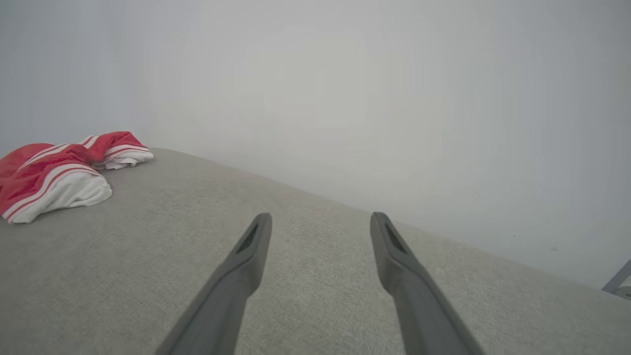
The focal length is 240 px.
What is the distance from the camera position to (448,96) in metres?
0.400

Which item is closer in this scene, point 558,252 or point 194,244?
point 194,244

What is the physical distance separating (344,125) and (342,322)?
0.391 metres

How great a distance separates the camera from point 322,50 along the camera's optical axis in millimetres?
457

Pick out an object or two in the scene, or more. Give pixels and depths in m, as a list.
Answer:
- pale wall (344,74): 0.458 m
- garment (54,178): 0.306 m

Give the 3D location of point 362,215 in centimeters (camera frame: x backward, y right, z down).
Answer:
(-36.8, 7.0, 2.9)

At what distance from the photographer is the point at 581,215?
1.246ft

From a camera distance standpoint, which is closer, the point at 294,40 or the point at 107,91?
the point at 294,40

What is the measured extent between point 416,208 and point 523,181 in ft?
0.599

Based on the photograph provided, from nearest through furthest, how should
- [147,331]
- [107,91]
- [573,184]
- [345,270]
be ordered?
[147,331], [345,270], [573,184], [107,91]

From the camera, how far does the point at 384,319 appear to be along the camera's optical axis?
0.210 metres

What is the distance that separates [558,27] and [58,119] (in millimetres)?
1212

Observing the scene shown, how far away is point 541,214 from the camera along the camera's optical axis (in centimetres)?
40.7

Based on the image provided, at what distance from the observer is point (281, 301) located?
216 millimetres

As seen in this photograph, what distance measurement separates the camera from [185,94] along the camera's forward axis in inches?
26.41

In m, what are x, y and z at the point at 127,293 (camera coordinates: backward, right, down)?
(-0.213, -0.170, 0.087)

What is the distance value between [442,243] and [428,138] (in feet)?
0.681

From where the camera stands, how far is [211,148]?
71.2 centimetres
